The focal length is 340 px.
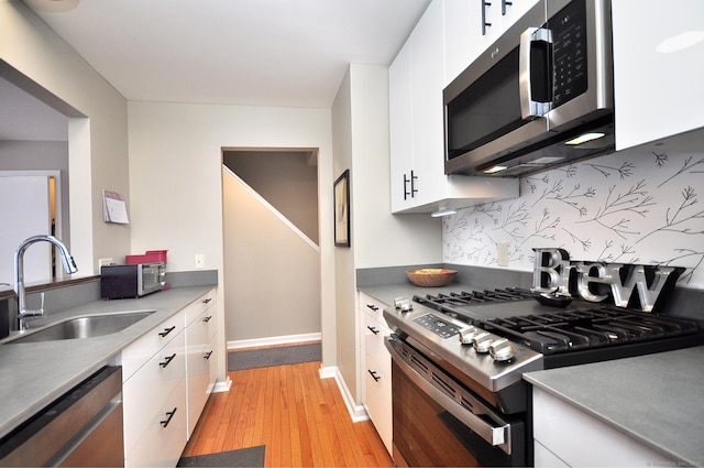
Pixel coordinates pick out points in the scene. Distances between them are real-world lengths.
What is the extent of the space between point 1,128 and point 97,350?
361cm

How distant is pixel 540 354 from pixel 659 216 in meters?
0.67

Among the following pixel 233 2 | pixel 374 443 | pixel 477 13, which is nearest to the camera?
pixel 477 13

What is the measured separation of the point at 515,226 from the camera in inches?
65.4

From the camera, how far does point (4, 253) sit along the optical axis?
3.32 meters

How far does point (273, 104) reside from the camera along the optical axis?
9.15ft

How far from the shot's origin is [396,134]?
82.7 inches

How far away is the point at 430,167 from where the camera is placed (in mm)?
1657

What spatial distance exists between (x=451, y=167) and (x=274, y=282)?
2781 mm

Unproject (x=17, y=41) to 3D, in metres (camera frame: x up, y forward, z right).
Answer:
(0.87, 1.51, -1.51)

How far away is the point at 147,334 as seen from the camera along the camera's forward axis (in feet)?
4.37

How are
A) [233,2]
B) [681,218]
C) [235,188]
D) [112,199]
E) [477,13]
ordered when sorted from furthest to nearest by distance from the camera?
[235,188], [112,199], [233,2], [477,13], [681,218]

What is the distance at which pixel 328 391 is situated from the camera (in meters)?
2.59

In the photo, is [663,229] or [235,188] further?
[235,188]

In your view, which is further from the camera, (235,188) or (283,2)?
(235,188)

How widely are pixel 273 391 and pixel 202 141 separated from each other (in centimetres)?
206

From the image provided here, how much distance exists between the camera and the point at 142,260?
2467 mm

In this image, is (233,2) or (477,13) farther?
(233,2)

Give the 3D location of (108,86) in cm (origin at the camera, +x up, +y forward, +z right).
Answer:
(103, 235, -170)

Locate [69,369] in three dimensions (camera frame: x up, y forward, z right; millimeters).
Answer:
(-362, 899, -754)

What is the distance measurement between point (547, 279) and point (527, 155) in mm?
533

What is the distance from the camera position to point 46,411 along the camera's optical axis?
80 cm

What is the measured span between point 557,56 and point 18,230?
181 inches
